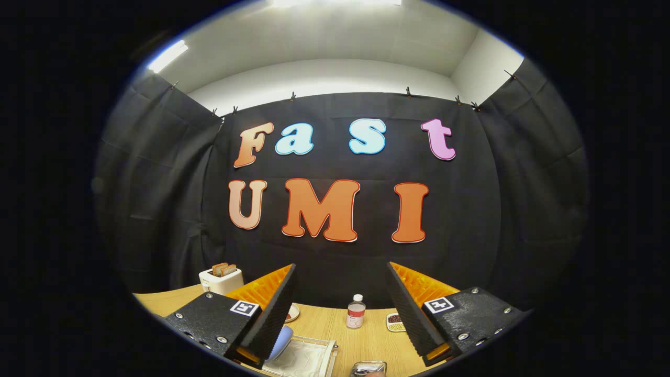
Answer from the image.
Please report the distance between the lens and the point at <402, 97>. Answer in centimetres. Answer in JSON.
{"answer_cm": 83.9}
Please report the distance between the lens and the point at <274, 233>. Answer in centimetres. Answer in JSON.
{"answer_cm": 74.6}
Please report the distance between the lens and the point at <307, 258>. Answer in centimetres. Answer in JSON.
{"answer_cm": 69.9}
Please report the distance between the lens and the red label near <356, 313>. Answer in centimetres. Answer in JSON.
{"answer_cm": 40.5}
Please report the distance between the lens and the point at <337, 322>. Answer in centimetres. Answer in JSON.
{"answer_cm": 46.9}
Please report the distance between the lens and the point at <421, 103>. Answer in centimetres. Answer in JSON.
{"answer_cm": 81.3}
